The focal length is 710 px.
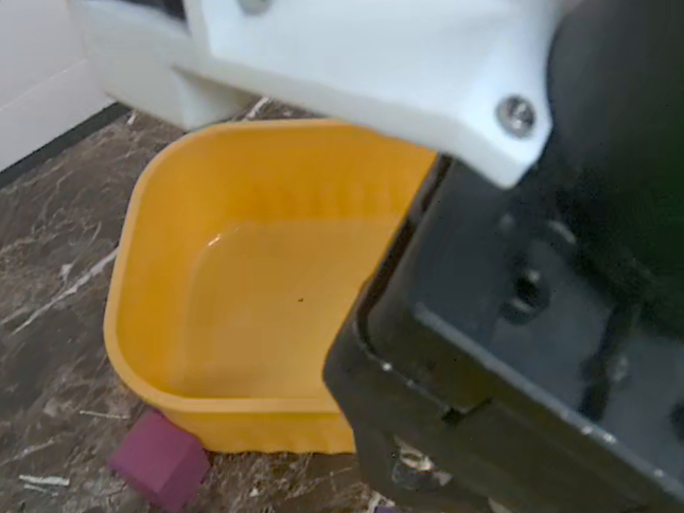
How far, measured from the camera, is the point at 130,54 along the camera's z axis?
0.425 ft

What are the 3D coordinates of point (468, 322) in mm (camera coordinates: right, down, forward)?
(17, 9, 93)

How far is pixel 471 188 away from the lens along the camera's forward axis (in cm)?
10.3

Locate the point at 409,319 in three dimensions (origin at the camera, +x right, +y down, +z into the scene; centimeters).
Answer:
(0.9, 0.8, 9.3)

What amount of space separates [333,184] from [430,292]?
0.323 meters

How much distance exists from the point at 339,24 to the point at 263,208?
31.8 cm

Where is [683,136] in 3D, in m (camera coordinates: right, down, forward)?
(0.040, -0.013, 0.088)

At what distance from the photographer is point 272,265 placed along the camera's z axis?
0.413 m

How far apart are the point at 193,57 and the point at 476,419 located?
68mm

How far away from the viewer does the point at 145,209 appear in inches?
14.42

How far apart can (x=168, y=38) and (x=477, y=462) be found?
0.080 metres

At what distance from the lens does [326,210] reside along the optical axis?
0.425 metres

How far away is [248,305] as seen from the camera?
0.398 metres

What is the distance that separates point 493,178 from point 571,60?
1.7cm

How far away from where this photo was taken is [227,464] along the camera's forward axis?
34.4cm

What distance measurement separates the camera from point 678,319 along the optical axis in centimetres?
10.3

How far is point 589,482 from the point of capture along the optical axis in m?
0.100

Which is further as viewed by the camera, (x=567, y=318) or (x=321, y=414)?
(x=321, y=414)

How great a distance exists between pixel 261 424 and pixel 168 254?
12.2 cm
